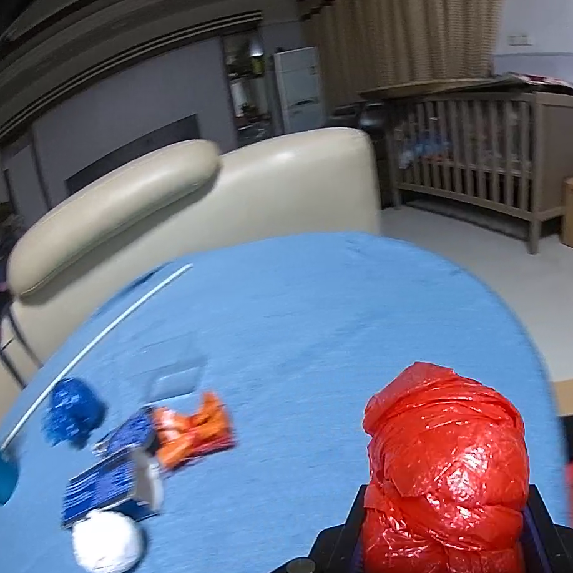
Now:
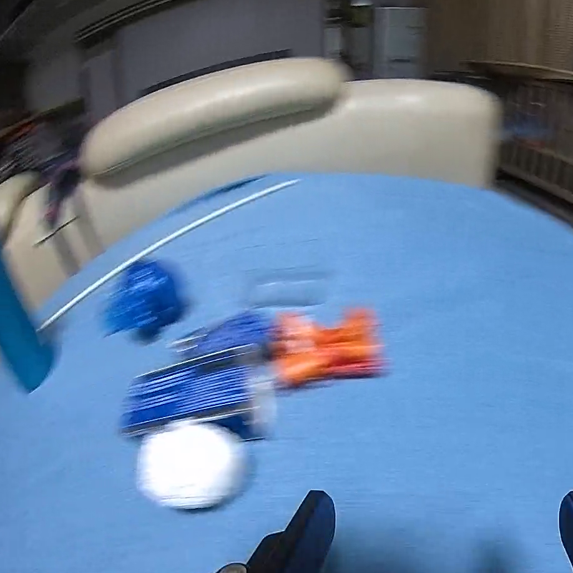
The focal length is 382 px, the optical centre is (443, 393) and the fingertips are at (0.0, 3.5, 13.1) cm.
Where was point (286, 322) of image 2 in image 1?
[160, 416]
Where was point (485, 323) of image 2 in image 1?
[330, 374]
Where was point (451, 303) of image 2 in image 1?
[302, 361]
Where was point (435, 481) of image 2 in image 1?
[275, 528]
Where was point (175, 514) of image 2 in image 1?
out of view
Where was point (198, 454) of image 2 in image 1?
[106, 534]
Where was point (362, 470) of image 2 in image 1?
[223, 528]
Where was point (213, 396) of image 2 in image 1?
[112, 488]
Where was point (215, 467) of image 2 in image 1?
[117, 542]
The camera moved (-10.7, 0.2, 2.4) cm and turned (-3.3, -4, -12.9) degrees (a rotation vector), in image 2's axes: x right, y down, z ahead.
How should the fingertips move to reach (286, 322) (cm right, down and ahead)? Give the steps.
In image 1: (160, 416)
Lens distortion: too large to triangulate
Depth by eye ≈ 24.5 cm
Right of the camera ≈ -10.9 cm
Down from the camera ≈ -4.9 cm
From the fingertips = (right, down, depth) - fingertips = (-10.9, -4.9, 24.5) - (0.0, 3.5, 13.1) = (-10.9, -8.4, 11.4) cm
Would closing now pinch that exact spot? no
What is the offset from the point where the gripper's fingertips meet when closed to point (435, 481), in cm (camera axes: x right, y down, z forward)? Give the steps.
In image 1: (275, 528)
Lens distortion: too large to triangulate
Depth by eye ≈ 21.1 cm
Right of the camera ≈ -0.5 cm
Down from the camera ≈ 5.0 cm
From the fingertips = (right, down, depth) - fingertips = (-0.5, 5.0, 21.1) - (0.0, 3.5, 13.1) = (-0.5, 1.5, 8.0) cm
Would closing now pinch that exact spot? no
